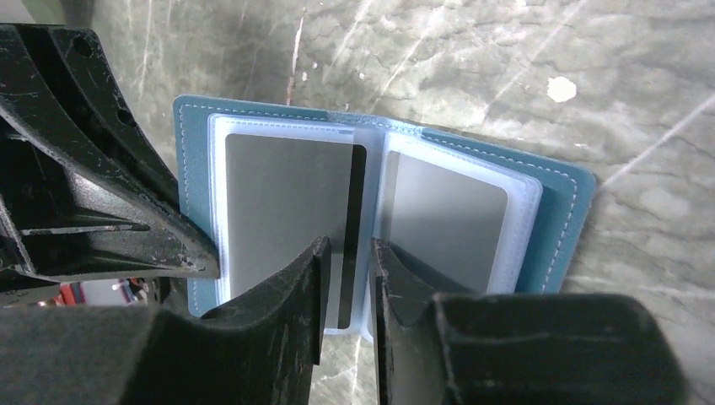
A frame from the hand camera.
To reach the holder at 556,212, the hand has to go right.
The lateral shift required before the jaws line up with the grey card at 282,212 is 2.7 centimeters to the left.
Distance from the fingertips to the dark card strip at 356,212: 1.5 centimeters.
